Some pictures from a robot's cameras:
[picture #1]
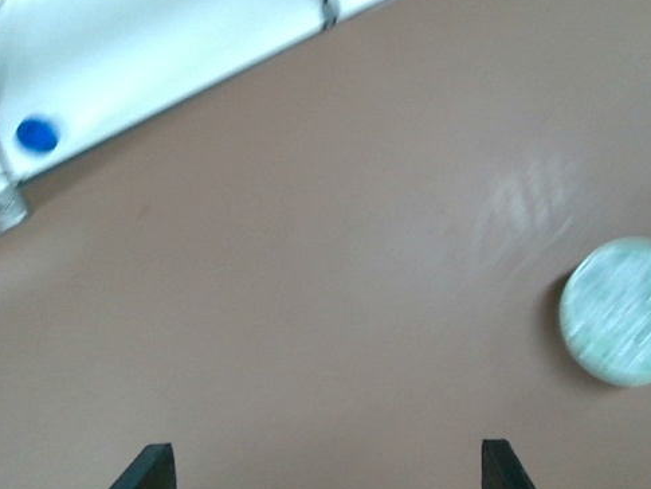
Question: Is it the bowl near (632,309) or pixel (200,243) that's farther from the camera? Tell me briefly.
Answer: Probably pixel (200,243).

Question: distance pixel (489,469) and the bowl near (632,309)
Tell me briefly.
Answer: Around 17.8 inches, point to point.

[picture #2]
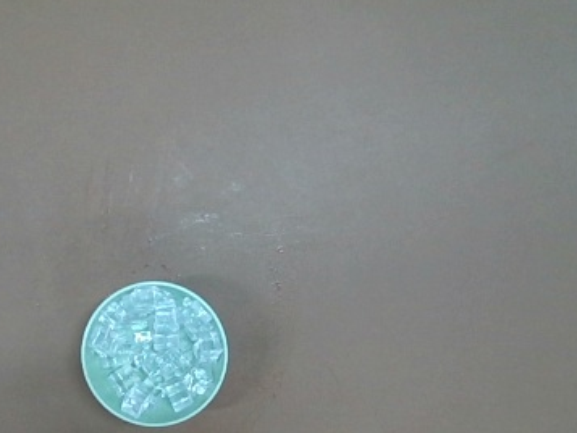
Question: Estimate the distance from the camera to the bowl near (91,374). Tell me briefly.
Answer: It's roughly 21.4 inches from the lens.

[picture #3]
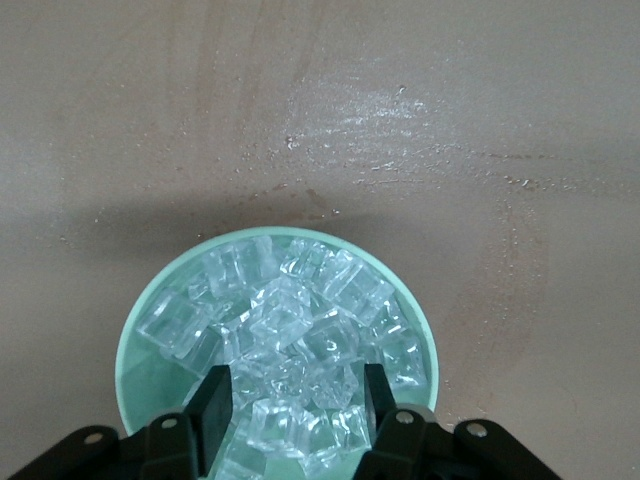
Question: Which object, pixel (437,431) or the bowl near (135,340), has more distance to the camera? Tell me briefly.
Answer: The bowl near (135,340) is further away.

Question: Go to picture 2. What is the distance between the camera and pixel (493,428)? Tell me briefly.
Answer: That's 25.3 inches.

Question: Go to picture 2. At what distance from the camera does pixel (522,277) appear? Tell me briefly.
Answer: 25.8 inches or so.

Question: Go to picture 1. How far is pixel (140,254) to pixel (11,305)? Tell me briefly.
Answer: That's roughly 6.0 inches.

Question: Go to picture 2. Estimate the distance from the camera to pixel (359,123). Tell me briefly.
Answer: Pixel (359,123) sits about 25.3 inches away.

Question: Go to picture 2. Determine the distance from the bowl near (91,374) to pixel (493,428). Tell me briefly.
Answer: Around 16.0 inches.

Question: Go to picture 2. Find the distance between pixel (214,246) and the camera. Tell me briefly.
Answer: The depth is 24.3 inches.

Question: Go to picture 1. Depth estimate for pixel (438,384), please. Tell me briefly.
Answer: I'd say 21.2 inches.

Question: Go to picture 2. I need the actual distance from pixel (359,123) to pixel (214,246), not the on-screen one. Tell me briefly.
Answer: Around 7.4 inches.

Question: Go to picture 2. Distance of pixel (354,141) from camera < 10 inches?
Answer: no

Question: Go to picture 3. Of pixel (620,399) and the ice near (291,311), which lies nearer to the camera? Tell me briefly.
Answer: Looks like the ice near (291,311).

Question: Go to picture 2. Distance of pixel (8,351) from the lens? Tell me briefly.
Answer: Approximately 23.0 inches.

